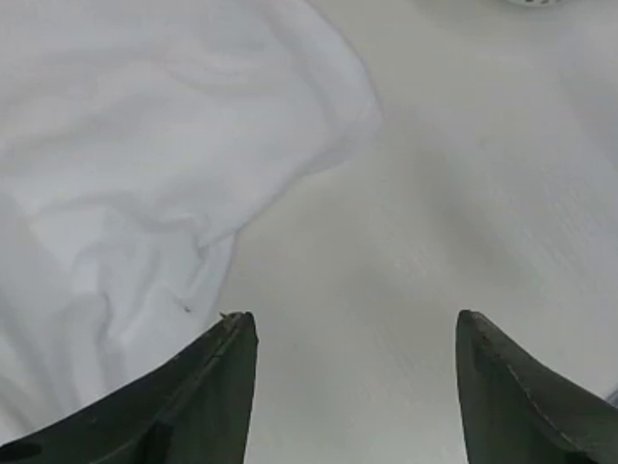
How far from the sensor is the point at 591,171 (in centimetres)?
42.9

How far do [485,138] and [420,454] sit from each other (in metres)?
0.201

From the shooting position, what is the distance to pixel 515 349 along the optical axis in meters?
0.120

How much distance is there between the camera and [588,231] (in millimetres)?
417

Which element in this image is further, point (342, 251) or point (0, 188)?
point (342, 251)

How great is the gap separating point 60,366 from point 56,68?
0.149 meters

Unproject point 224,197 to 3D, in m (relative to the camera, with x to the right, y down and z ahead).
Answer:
(-0.046, -0.019, 0.364)

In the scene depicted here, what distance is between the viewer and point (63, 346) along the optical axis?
0.335m

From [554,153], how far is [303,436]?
9.54 inches

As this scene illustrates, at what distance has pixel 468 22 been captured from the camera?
1.464ft

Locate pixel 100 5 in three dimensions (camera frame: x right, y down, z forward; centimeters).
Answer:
(-10.6, -11.6, 34.7)

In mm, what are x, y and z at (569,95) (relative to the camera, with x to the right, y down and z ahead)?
(178, -93, 442)

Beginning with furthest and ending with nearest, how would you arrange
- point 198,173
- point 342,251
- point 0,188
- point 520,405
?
1. point 342,251
2. point 198,173
3. point 0,188
4. point 520,405

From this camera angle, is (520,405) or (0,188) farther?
(0,188)

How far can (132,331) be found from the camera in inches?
13.83

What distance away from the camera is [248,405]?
0.461ft

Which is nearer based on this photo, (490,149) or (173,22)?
(173,22)

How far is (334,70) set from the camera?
1.281ft

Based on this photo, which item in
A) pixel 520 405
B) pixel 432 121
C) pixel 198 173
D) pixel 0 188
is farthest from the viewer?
pixel 432 121

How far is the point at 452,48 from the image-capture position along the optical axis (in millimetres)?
439

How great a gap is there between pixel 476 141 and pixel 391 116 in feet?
0.189

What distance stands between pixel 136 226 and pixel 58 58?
0.303ft

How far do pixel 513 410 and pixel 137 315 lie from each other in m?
0.287
